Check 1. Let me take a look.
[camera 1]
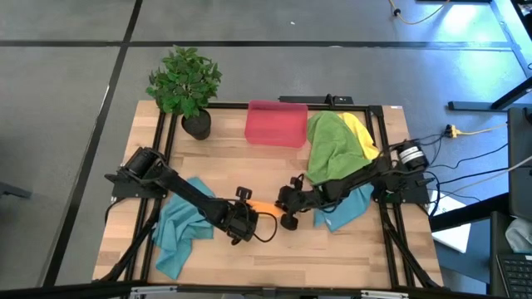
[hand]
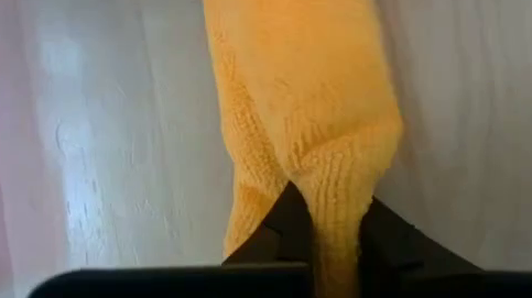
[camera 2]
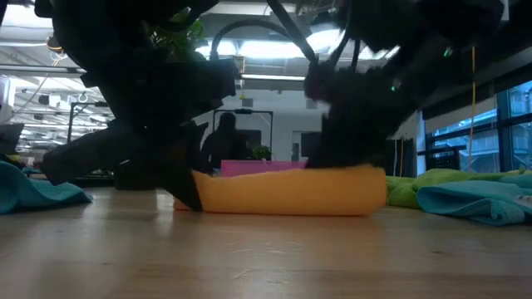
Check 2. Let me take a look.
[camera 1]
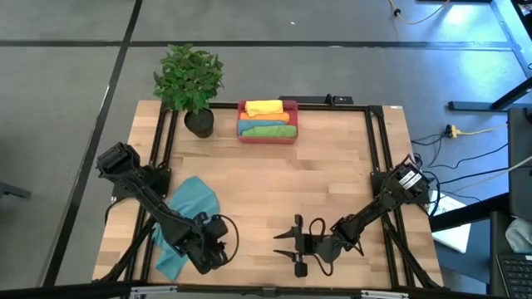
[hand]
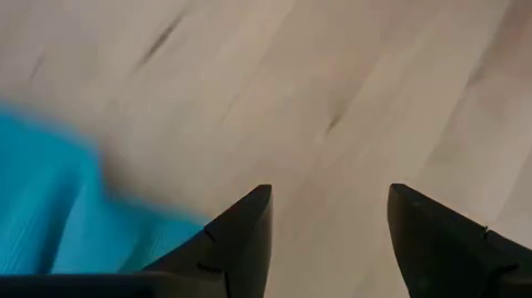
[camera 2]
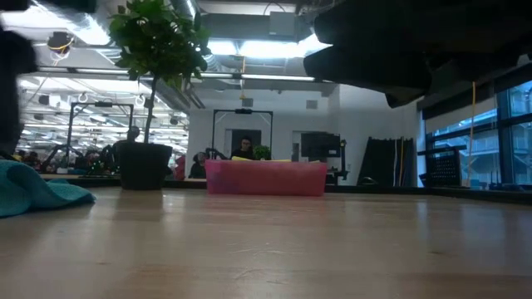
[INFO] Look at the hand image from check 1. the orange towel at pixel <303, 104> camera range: 8.6 centimeters
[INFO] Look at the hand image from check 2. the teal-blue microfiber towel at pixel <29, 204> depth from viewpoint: 14.4 centimeters
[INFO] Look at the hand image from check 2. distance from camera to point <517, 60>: 17.7 centimeters
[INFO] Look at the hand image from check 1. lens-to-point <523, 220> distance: 8.0 centimeters
